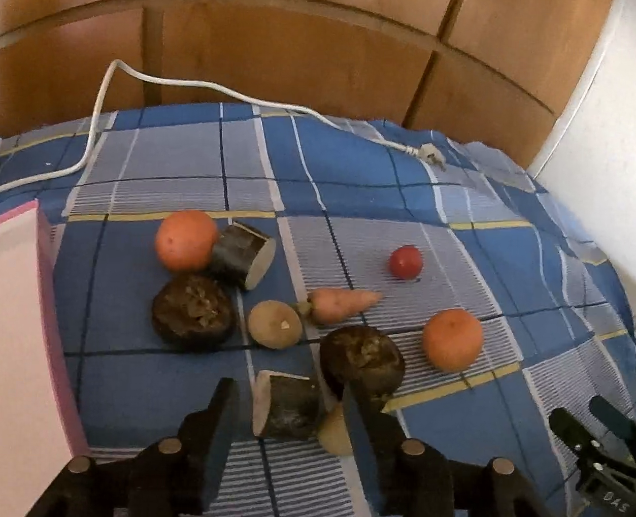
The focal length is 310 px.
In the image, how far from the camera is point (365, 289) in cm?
21.3

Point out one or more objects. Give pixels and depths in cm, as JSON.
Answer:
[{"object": "carrot", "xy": [343, 303], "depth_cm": 17.8}, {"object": "small potato", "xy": [335, 433], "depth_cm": 12.1}, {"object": "dark cut chunk", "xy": [287, 405], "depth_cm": 11.5}, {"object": "blue checked cloth", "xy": [343, 194], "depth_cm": 27.8}, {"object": "tomato", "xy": [405, 261], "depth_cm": 21.7}, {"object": "dark round fruit", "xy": [363, 362], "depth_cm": 14.4}]

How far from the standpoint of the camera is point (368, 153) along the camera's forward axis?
30.9 cm

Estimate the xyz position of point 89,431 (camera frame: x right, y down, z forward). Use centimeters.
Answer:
(-10.8, 7.9, 10.1)

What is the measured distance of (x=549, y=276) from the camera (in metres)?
0.302

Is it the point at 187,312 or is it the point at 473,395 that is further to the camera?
the point at 473,395

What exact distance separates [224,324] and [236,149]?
0.658ft

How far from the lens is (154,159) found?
0.815 ft

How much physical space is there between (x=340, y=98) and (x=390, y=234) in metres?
0.256

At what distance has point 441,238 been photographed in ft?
0.917

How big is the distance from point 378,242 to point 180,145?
8.13 inches

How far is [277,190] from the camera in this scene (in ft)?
0.846

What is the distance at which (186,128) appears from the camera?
292mm

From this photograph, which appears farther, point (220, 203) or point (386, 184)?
point (386, 184)

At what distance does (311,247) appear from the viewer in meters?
0.224

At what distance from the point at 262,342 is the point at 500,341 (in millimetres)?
188

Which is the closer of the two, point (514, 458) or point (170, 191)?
point (514, 458)

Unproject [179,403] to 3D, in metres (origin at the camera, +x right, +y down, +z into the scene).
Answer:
(-0.066, 0.069, 0.128)
